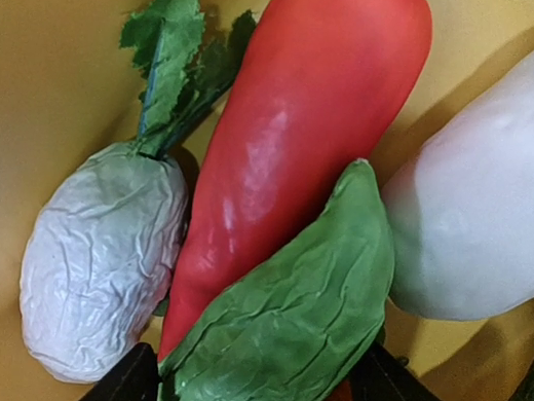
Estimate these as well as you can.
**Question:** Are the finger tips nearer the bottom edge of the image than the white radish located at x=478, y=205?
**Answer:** Yes.

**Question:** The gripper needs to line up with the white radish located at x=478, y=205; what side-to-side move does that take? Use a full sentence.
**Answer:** Taken left-right from the claw, the white radish located at x=478, y=205 is located 5.1cm to the right.

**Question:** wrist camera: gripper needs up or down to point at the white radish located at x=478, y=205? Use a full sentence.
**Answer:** In the camera picture, the vertical way to aim at the white radish located at x=478, y=205 is up.

